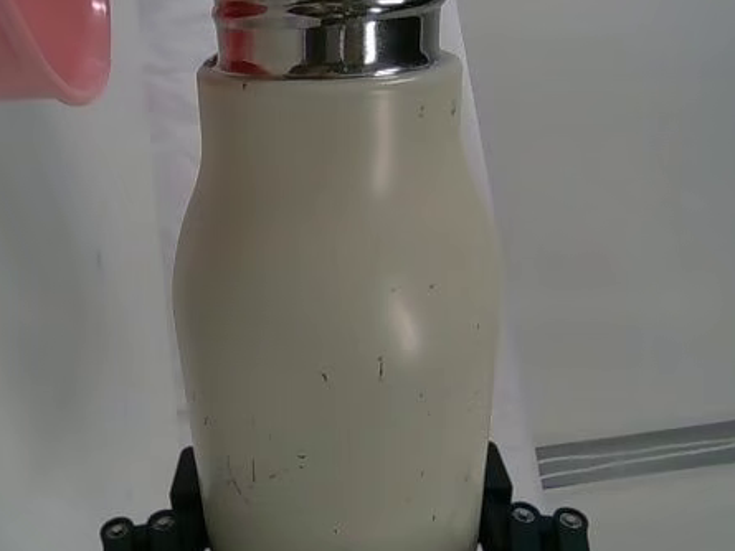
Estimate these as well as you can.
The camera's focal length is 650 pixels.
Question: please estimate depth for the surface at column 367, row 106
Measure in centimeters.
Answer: 10.5 cm

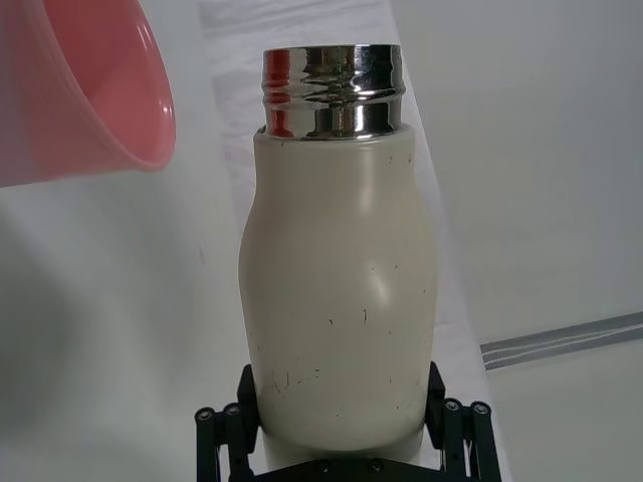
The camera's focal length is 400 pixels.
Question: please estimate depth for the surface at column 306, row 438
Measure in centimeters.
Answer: 14.1 cm

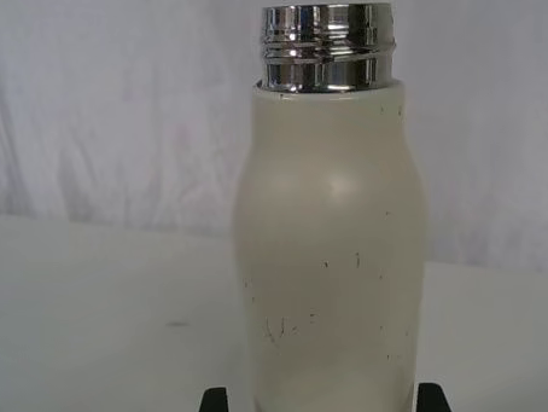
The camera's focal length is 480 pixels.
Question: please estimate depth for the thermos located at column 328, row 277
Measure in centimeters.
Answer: 13.6 cm

